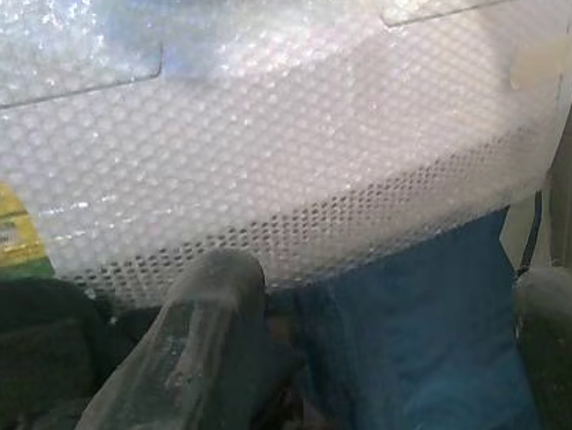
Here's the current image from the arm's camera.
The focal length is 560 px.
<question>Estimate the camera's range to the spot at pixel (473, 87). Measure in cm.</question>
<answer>approximately 40.3 cm</answer>
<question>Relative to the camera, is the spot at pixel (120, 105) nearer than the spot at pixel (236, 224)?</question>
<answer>yes</answer>
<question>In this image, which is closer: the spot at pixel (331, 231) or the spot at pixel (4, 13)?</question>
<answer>the spot at pixel (4, 13)</answer>
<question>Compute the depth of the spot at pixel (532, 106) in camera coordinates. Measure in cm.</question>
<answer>approximately 45.3 cm</answer>
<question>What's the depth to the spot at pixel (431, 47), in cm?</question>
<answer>approximately 37.0 cm</answer>
